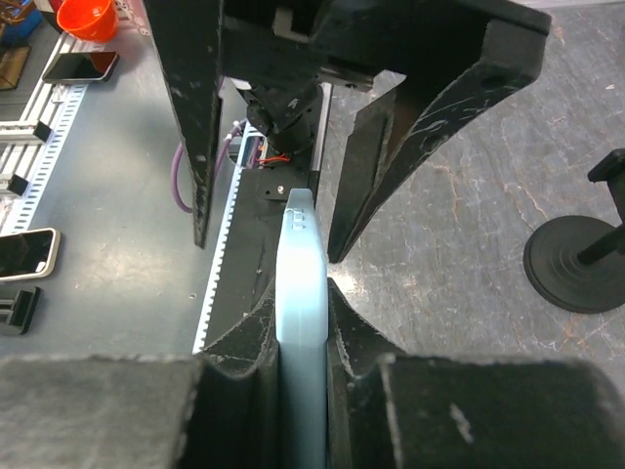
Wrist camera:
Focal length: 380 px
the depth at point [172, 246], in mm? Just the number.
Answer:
542
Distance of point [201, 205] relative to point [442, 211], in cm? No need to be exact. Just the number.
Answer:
39
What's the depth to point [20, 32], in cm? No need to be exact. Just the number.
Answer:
213
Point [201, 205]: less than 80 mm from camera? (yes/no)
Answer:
no
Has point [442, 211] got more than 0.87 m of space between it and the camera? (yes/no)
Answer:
no
